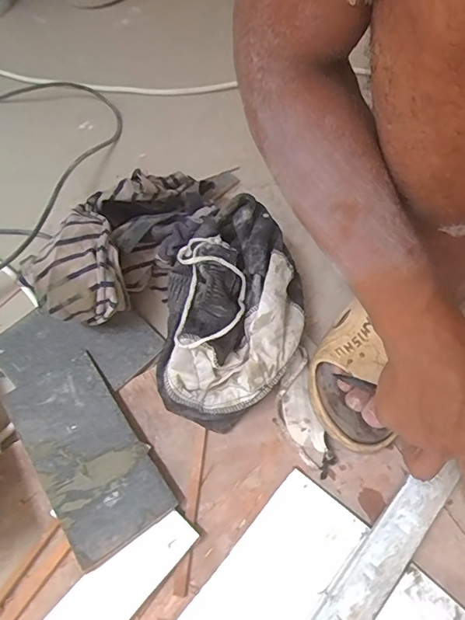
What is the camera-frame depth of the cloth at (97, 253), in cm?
52.3
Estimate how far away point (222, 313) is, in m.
0.408
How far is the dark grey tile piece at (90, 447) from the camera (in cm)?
43.9
